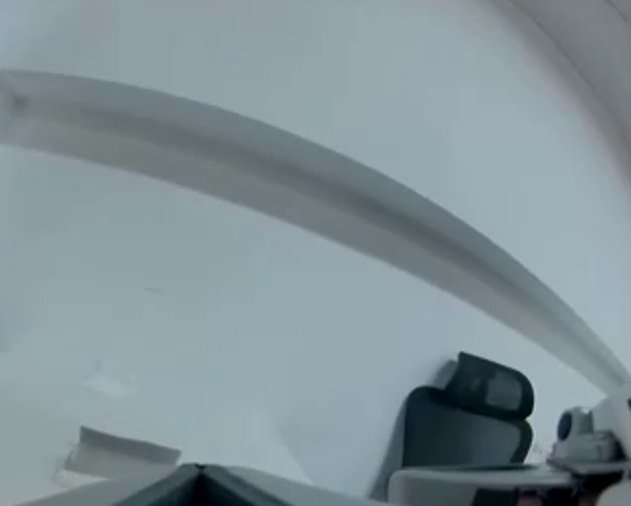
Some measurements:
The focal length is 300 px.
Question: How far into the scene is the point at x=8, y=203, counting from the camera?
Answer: The point at x=8, y=203 sits 53.5 centimeters from the camera.

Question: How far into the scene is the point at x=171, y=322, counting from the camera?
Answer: The point at x=171, y=322 sits 68.2 centimeters from the camera.

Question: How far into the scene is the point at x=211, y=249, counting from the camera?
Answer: The point at x=211, y=249 sits 75.7 centimeters from the camera.

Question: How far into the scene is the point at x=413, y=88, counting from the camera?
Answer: The point at x=413, y=88 sits 92.8 centimeters from the camera.

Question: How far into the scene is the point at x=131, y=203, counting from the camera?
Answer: The point at x=131, y=203 sits 68.5 centimeters from the camera.

